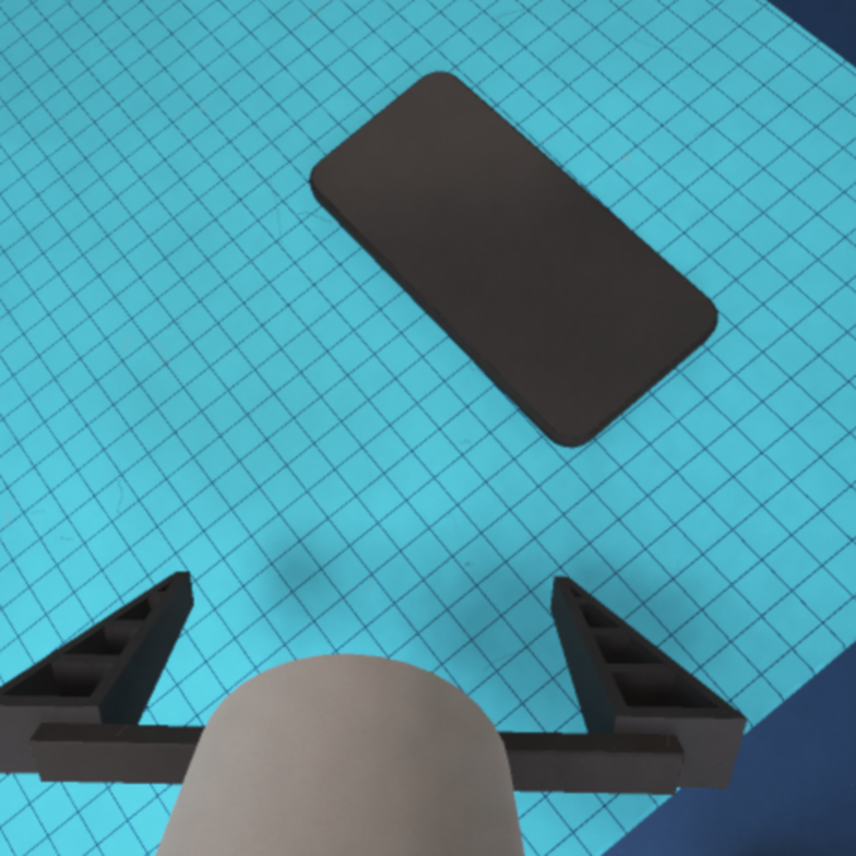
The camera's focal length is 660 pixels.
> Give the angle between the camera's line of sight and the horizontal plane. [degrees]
72
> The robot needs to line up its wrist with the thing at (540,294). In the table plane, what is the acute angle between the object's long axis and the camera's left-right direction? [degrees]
49
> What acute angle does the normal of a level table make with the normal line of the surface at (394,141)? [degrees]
0
